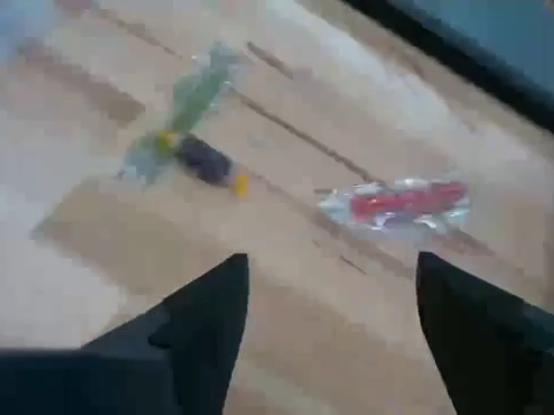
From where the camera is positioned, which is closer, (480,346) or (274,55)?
(480,346)

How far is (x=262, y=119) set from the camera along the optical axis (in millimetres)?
219

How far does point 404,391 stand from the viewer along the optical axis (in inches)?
6.74

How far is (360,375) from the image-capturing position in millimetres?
169

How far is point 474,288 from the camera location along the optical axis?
77 mm

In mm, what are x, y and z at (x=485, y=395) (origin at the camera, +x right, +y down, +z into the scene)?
(42, 38, 72)

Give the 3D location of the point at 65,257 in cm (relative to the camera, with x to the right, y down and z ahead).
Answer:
(-8.6, 2.0, 15.8)

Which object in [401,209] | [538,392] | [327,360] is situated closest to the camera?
[538,392]

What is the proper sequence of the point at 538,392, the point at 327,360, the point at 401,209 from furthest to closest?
the point at 401,209
the point at 327,360
the point at 538,392

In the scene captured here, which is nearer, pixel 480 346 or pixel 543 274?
pixel 480 346

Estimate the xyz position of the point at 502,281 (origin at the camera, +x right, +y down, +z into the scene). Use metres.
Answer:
(0.140, 0.046, 0.221)

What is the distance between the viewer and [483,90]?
11.71 inches

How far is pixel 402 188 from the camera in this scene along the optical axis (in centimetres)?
22.9

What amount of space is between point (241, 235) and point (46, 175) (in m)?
0.089

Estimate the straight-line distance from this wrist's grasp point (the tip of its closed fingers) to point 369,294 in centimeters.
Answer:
8.9

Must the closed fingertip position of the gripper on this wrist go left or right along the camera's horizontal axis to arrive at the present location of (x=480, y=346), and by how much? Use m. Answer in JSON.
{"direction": "right", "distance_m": 0.023}

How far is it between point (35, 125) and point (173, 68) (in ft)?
0.246

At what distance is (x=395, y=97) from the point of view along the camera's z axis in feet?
0.856

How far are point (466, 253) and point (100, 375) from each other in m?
0.227

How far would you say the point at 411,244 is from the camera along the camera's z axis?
0.701 feet

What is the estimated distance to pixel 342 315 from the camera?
0.588 ft

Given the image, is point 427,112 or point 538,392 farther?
point 427,112

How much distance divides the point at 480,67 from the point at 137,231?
0.288m

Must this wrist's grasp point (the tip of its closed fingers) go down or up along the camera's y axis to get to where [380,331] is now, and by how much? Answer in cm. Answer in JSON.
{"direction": "down", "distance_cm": 4.2}

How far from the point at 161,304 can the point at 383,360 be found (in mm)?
136

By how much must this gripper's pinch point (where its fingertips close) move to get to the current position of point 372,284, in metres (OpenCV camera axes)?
(0.032, 0.021, 0.084)

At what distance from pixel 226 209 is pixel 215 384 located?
0.117 metres
